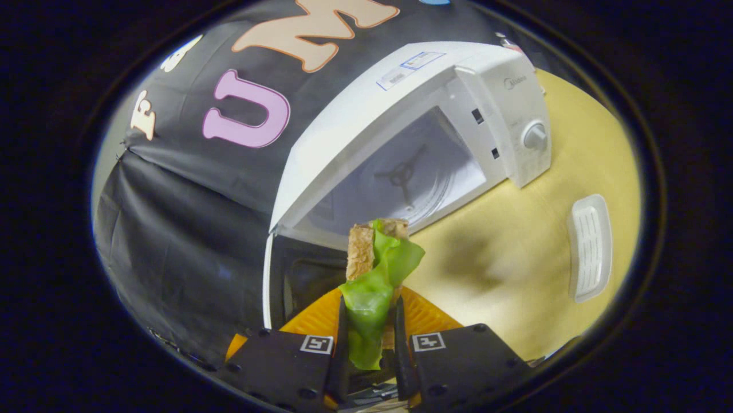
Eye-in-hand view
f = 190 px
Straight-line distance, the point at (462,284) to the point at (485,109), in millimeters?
Approx. 291 mm

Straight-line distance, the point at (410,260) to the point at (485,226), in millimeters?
Approx. 239 mm

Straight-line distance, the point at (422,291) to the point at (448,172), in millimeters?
Approx. 255 mm

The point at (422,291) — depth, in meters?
Approx. 0.310 m

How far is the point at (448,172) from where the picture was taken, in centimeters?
Approx. 30.4 cm

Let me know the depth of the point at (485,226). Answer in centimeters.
Approx. 26.8 cm

